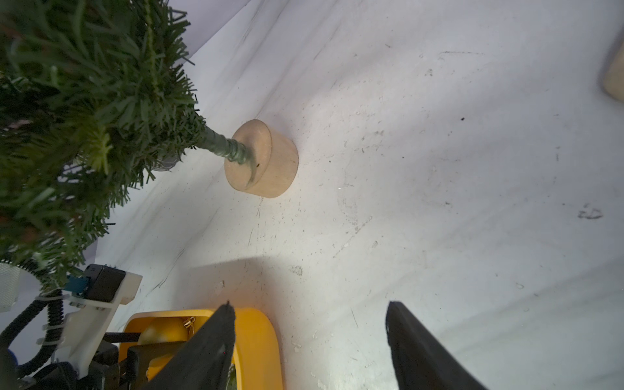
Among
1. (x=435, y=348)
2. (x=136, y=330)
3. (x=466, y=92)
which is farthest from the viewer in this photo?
(x=136, y=330)

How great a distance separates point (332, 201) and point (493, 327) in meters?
0.151

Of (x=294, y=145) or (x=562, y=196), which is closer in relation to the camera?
(x=562, y=196)

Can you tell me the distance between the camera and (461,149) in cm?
17.6

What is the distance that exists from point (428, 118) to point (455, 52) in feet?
0.188

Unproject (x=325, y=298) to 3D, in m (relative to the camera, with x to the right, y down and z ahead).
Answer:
(0.017, 0.099, 0.217)

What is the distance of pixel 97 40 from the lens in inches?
3.42

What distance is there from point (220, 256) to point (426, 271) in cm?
26.2

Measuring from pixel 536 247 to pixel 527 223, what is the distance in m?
0.015

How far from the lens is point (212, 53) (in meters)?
0.429

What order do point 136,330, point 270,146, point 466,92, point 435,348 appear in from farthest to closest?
point 136,330
point 270,146
point 466,92
point 435,348

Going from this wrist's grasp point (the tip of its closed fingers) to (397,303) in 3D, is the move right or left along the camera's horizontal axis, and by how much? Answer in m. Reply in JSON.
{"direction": "right", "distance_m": 0.036}

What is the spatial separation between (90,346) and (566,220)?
0.398m

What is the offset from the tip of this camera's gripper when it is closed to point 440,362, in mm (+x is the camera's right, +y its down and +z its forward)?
(37, -5, -34)

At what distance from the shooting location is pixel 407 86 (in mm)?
209

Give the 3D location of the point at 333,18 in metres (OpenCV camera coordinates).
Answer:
(0.031, -0.203, 0.275)

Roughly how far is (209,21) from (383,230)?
0.519 m

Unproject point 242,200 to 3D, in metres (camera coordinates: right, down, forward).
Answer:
(-0.094, 0.013, 0.310)

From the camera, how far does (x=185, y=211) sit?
0.386 meters

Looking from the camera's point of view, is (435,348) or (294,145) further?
(294,145)

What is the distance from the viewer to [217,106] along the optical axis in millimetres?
387

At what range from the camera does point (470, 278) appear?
0.523ft

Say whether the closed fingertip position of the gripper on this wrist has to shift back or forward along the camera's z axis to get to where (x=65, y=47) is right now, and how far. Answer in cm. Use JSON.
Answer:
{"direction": "back", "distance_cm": 1.9}

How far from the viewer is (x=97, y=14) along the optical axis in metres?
0.089

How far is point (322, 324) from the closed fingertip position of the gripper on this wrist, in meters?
0.139

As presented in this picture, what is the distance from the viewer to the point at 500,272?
15.1cm

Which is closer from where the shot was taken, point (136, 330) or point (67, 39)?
point (67, 39)
